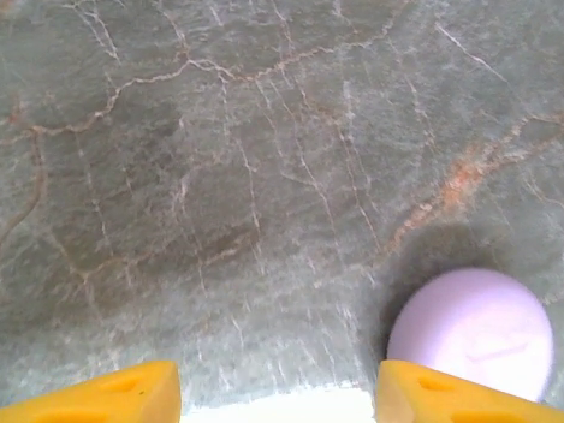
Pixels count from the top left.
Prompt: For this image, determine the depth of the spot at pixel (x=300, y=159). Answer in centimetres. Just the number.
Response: 12.2

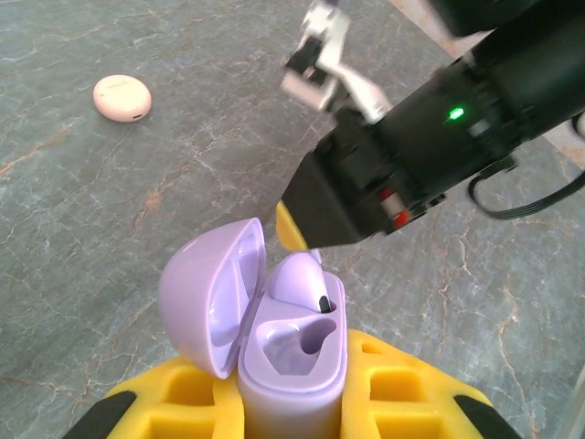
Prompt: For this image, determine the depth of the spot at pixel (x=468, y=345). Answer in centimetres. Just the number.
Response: 32.2

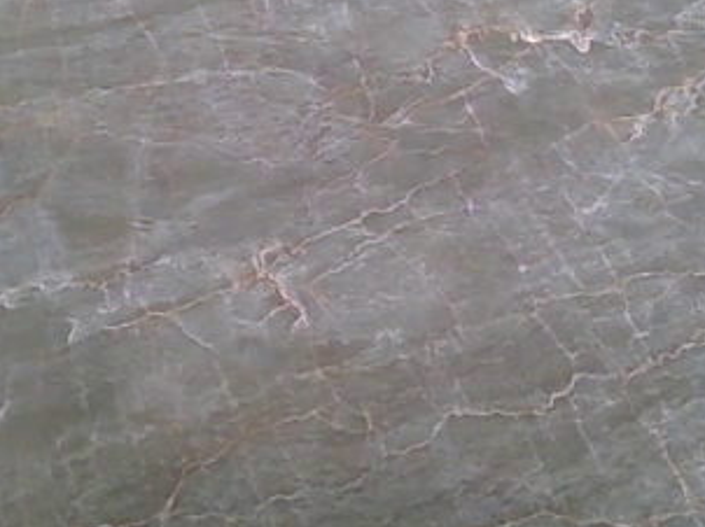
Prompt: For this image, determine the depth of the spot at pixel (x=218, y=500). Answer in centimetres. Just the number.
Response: 17.6

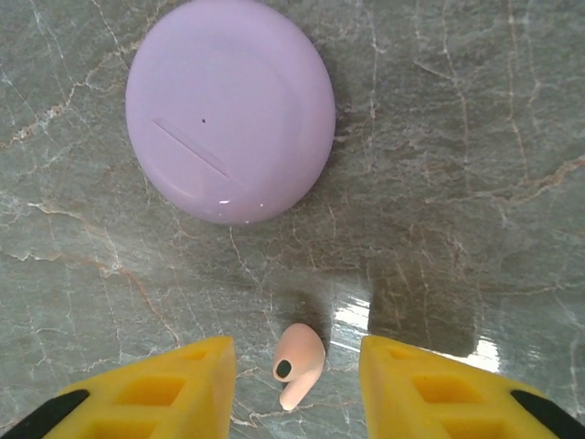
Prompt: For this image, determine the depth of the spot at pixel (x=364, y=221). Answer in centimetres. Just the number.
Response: 9.2

